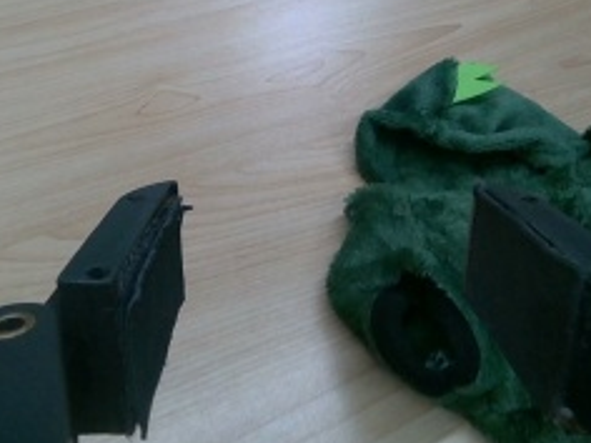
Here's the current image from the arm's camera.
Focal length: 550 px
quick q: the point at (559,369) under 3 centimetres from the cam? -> no
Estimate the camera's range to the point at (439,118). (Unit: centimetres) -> around 25 centimetres
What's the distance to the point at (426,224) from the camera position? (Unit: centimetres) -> around 22 centimetres
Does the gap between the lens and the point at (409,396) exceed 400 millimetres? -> no
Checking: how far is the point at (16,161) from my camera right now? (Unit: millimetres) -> around 230 millimetres
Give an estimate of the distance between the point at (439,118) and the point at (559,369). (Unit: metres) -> around 0.19 metres
